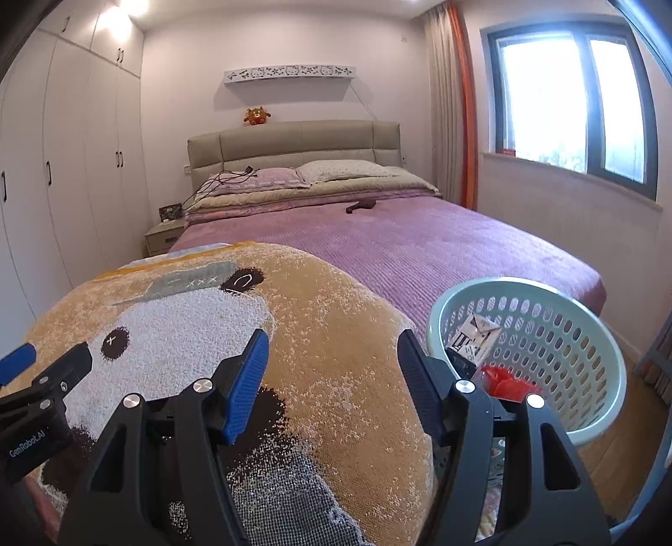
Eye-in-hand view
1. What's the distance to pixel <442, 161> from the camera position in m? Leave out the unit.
2.25
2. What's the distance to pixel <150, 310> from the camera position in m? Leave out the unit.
0.26
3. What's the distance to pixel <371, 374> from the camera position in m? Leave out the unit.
0.18
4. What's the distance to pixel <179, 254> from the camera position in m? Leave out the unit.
0.41
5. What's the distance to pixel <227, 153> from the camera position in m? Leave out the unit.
1.83
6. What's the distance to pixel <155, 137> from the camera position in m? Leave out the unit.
1.70
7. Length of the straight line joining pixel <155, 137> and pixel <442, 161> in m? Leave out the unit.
2.77
